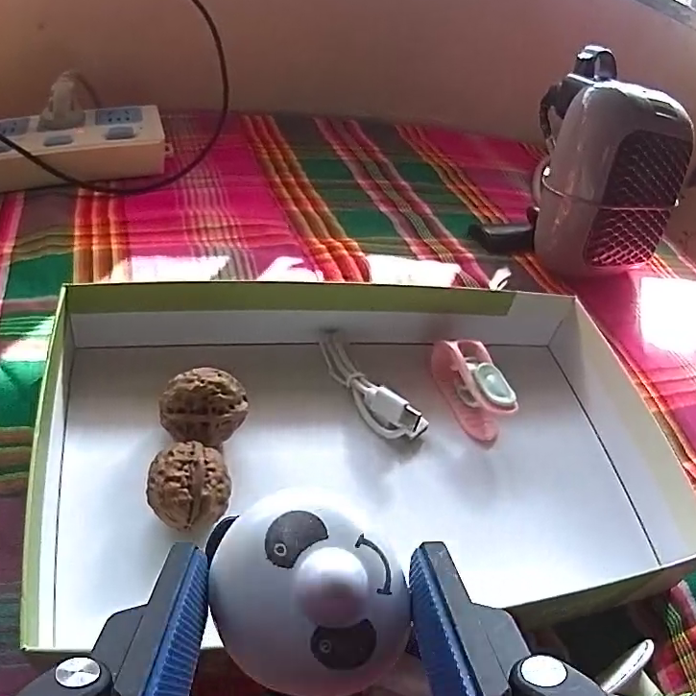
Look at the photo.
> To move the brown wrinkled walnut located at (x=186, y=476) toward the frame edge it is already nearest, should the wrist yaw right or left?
right
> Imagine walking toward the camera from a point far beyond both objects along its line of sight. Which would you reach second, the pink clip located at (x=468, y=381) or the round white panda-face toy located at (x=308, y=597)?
the round white panda-face toy
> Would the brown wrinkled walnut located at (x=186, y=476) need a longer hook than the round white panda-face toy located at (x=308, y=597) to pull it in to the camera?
yes
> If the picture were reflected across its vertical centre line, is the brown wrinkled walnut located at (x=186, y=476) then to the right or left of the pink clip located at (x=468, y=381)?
right
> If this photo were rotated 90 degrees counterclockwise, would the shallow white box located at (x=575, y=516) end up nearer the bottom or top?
top
